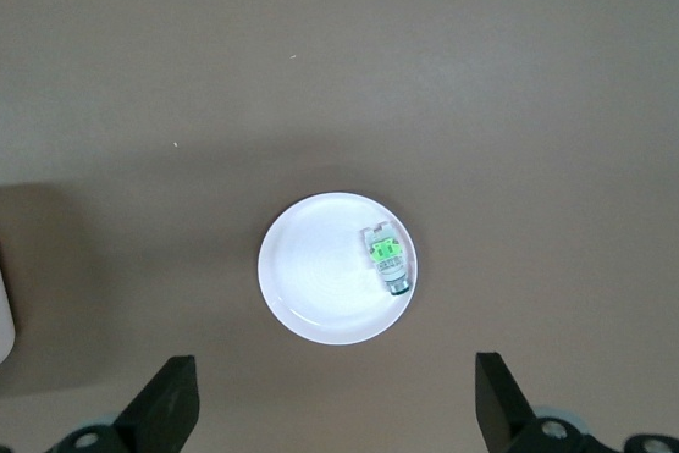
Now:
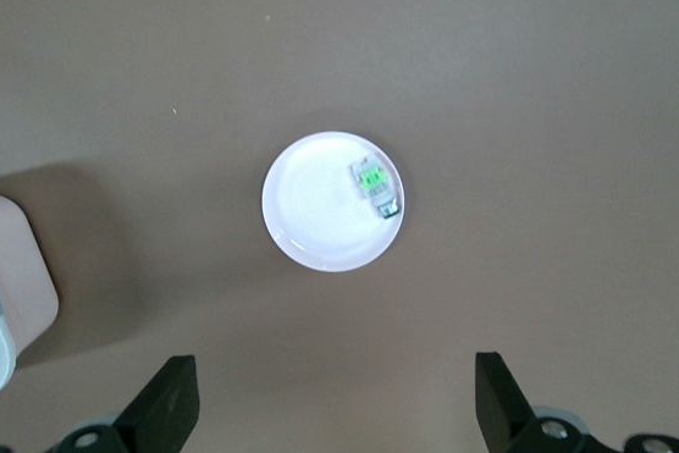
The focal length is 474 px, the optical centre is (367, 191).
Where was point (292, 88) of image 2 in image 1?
[310, 137]
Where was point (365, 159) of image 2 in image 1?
[380, 226]
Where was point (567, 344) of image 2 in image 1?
hidden
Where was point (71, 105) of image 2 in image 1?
[61, 123]
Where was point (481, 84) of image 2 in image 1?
[519, 161]
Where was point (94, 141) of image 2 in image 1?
[81, 165]
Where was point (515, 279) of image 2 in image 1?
[525, 375]
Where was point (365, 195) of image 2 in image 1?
[374, 266]
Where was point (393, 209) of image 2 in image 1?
[404, 286]
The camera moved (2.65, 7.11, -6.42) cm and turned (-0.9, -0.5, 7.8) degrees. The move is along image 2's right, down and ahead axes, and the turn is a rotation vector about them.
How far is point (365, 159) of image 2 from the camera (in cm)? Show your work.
Match in image 1: (380, 226)
Lens distortion: small
Without the rotation = (380, 226) rotated by (0.9, 0.5, -7.8) degrees = (388, 216)
Disparity in y = 216 - 159 = 57 px
Pixels from centre = 216 - 191 = 25 px
Depth = (focal length · move down - pixels from centre · move ahead) / disparity = (474 · 7.11 - 25 · (-6.42)) / 57 = (3370.14 - (-160.5)) / 57 = 3530.64 / 57 = 61.9 cm
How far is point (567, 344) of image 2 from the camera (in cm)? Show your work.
Match in image 1: hidden, so can't triangulate
Estimated depth ≈ 68.0 cm
